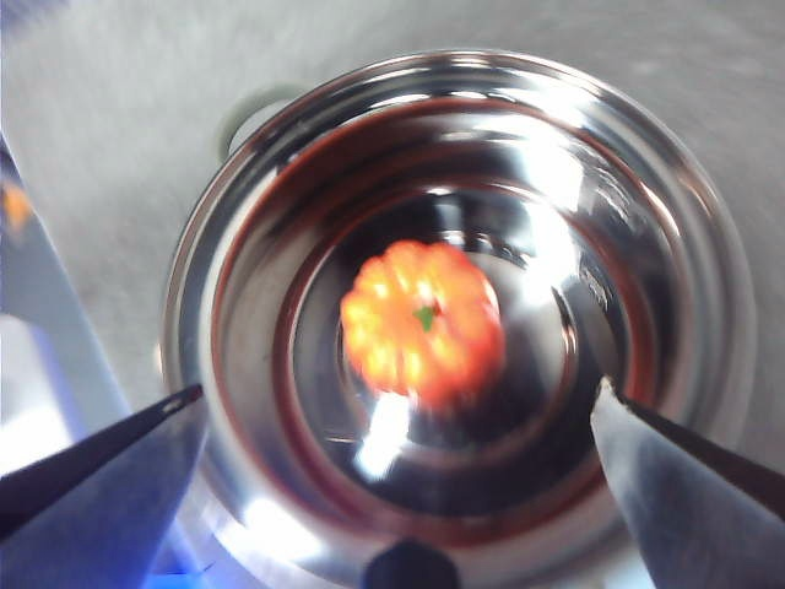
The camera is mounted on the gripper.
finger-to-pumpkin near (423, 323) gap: 5.3 in
